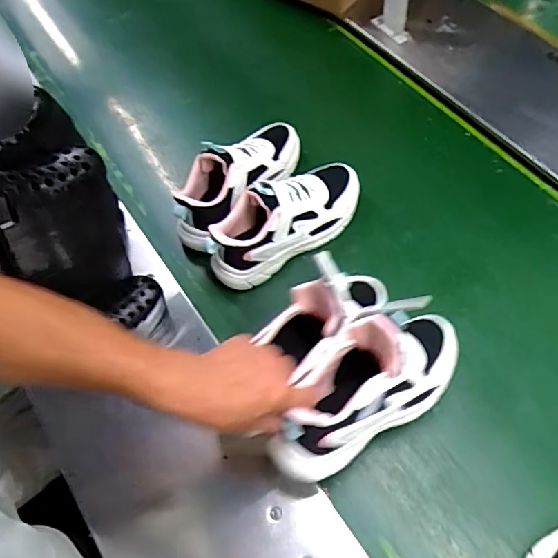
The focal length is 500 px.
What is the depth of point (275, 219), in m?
0.694
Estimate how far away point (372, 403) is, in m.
0.503
